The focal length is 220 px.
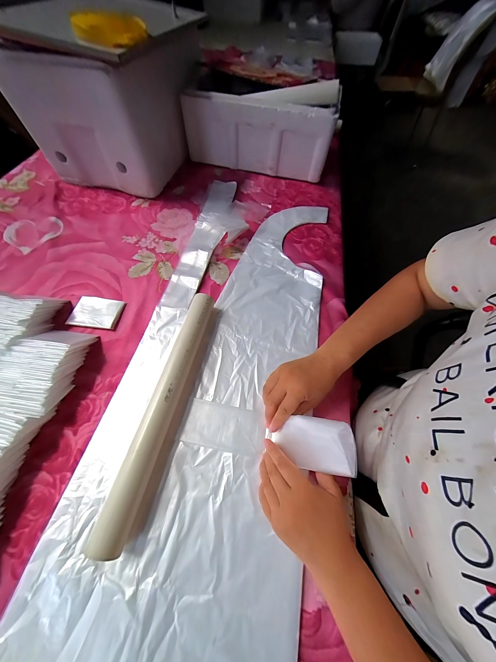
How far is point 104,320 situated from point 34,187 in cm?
47.5

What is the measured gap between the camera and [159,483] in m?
0.295

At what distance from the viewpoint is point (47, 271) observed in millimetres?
447

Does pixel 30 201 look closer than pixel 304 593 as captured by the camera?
No

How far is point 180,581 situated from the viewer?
25.3 cm

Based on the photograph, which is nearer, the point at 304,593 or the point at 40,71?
the point at 304,593

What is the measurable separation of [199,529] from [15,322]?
0.407 metres

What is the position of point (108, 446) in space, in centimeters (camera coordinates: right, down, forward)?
(-19.5, 16.1, 31.1)

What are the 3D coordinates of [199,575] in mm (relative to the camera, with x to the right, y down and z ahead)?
(-56, 280, 256)

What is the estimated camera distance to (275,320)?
424 millimetres

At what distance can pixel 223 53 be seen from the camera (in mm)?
1144

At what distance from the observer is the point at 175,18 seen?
0.509m

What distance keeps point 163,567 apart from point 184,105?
0.871 m

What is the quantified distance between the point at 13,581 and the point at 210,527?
0.712ft

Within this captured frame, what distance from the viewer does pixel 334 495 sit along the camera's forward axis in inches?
10.02

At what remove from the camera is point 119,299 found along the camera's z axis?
43.0 centimetres

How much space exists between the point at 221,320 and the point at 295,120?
537mm

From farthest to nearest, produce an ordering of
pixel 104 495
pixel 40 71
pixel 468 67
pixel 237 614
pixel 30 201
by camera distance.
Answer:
pixel 468 67 → pixel 30 201 → pixel 40 71 → pixel 104 495 → pixel 237 614

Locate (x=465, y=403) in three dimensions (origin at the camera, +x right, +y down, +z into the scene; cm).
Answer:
(18.1, 6.0, 18.6)

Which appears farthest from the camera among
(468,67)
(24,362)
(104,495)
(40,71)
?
(468,67)

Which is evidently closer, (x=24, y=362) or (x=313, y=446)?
(x=313, y=446)

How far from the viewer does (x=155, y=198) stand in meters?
0.571

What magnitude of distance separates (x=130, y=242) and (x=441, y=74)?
8.817 feet
